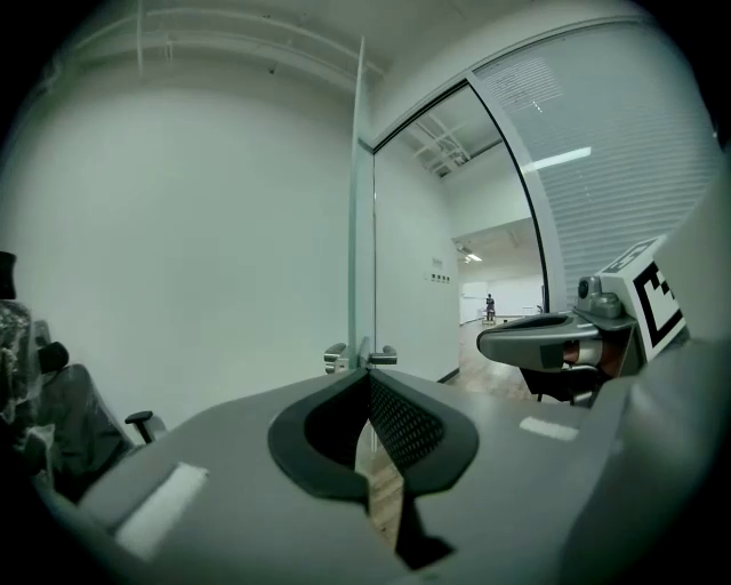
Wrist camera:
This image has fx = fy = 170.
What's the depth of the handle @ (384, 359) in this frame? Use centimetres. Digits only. 27.9
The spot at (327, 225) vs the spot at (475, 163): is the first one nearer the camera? Yes
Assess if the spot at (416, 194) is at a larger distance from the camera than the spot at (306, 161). Yes
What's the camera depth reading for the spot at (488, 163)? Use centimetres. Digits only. 187.3
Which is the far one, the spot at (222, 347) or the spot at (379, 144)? spot at (379, 144)
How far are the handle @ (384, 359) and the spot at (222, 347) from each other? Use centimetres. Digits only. 91.4
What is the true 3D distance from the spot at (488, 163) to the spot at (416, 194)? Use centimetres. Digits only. 134.8
